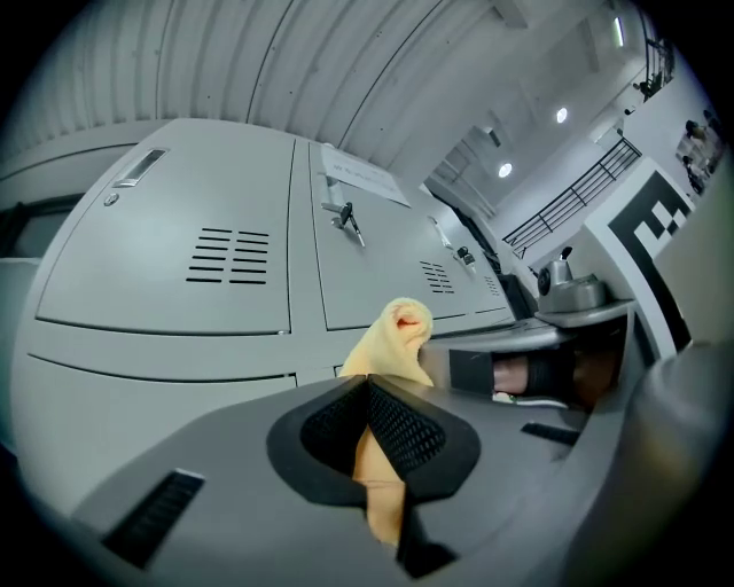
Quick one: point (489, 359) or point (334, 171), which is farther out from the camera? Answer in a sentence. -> Out of point (334, 171) and point (489, 359), the one further from the camera is point (334, 171).
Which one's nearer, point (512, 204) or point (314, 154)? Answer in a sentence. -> Of point (512, 204) and point (314, 154), the camera is closer to point (314, 154).
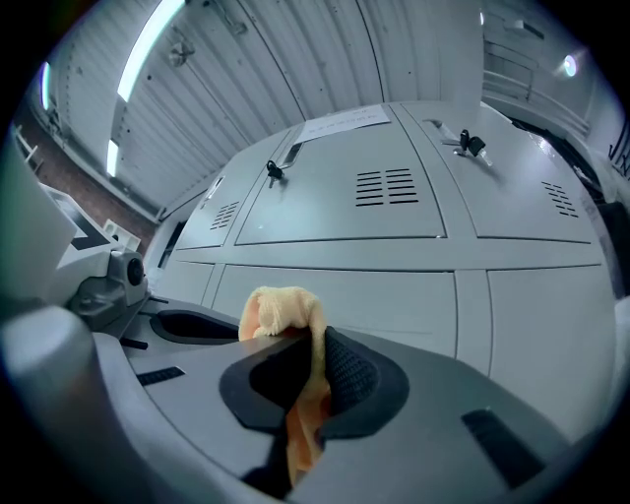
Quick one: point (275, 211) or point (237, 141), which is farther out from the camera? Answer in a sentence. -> Out of point (237, 141) and point (275, 211), the one further from the camera is point (237, 141).
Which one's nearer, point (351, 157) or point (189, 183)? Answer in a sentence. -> Of point (351, 157) and point (189, 183), the camera is closer to point (351, 157).
